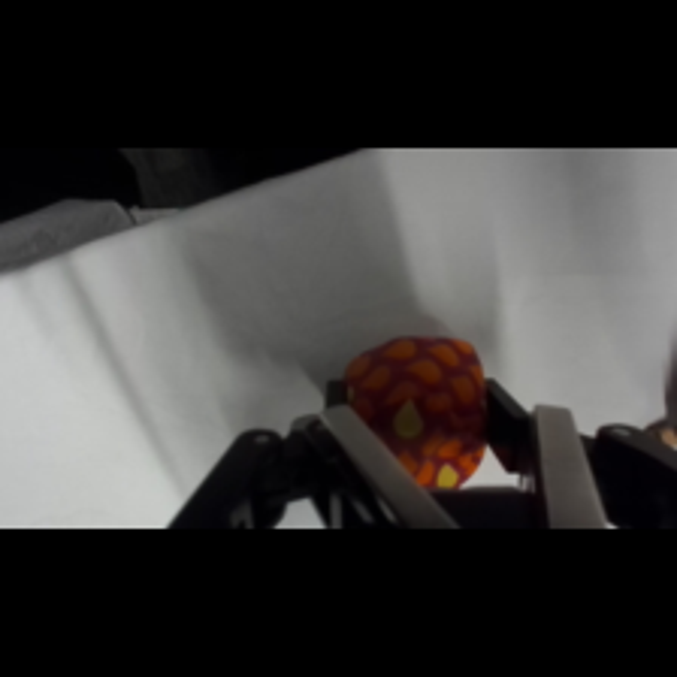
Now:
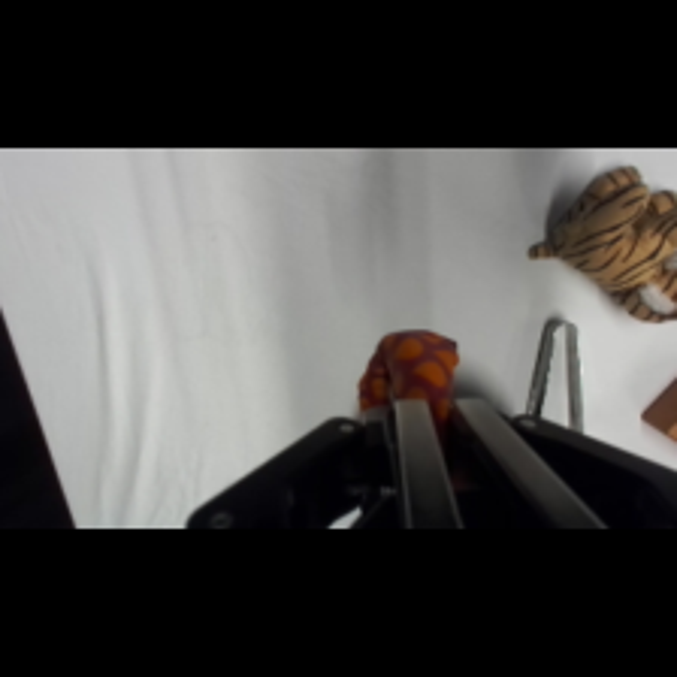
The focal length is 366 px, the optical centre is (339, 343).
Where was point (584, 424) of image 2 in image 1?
out of view
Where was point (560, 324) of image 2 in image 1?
out of view
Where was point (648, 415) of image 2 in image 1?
out of view
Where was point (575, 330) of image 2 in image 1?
out of view
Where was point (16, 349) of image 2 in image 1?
out of view
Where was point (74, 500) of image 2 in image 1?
out of view
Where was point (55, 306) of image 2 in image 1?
out of view
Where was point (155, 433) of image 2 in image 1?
out of view
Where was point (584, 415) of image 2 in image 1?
out of view
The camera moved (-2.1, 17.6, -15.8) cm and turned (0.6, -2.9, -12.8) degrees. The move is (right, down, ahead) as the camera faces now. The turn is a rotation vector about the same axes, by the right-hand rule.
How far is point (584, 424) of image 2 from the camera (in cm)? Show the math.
Same point in image 1: out of view, so can't triangulate
Estimated depth ≈ 38.3 cm
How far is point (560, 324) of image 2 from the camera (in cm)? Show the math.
Same point in image 1: out of view, so can't triangulate
Estimated depth ≈ 35.8 cm
